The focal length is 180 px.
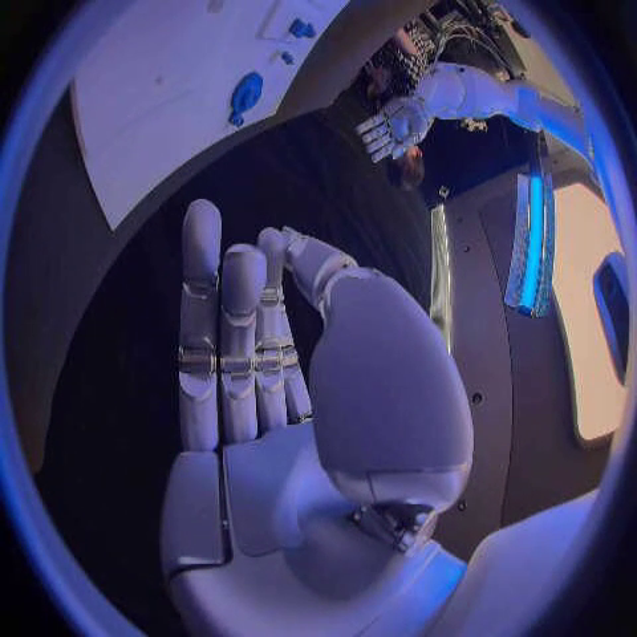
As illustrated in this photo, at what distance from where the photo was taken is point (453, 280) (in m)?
1.63

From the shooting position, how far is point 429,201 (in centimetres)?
217.0

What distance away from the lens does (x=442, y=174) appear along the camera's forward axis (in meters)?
1.80

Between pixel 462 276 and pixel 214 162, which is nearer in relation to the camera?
pixel 214 162

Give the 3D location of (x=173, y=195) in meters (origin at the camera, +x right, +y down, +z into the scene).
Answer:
(-0.255, -0.174, 0.233)

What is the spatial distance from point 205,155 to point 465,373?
191.6 cm

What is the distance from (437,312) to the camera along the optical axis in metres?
1.69

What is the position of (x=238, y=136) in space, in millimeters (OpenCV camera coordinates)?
(-157, -296, 276)

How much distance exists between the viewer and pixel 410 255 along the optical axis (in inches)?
58.44

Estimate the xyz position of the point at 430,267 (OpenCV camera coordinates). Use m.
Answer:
(1.383, -0.467, 1.850)

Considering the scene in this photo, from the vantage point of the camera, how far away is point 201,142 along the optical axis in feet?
0.65

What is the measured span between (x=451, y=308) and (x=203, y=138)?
2.10 m

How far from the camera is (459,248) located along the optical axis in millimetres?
1643

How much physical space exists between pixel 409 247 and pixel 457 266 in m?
0.75

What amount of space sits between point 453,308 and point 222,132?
206.9 cm

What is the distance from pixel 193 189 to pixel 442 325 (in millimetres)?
2046

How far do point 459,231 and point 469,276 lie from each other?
59.0cm

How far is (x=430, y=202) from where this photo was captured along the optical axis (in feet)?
7.12

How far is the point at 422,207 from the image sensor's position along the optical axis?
6.429 ft
